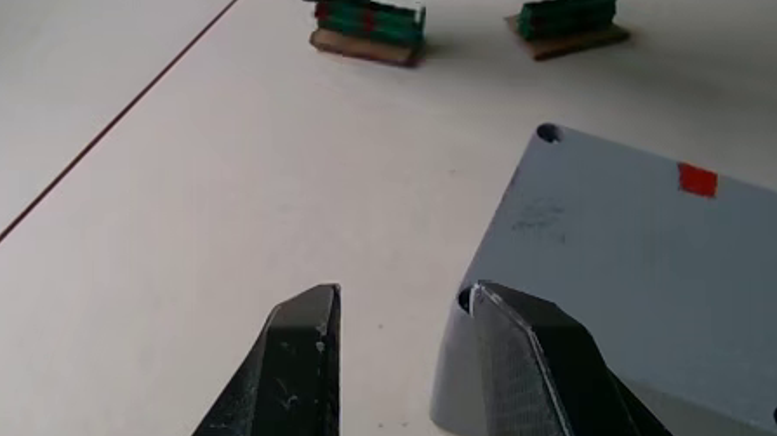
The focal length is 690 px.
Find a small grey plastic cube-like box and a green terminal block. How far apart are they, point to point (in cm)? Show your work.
Small grey plastic cube-like box: pixel (692, 270), depth ≈ 15.8 cm
Green terminal block: pixel (588, 11), depth ≈ 30.1 cm
Difference in the image plane ≈ 11.4 cm
Depth difference = 30.1 - 15.8 = 14.3 cm
Total distance = √(difference in the image plane² + depth difference²) = √(11.4² + 14.3²) = 18.3 cm
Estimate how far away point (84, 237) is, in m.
0.239
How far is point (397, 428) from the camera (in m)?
0.196
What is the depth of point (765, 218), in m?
0.168
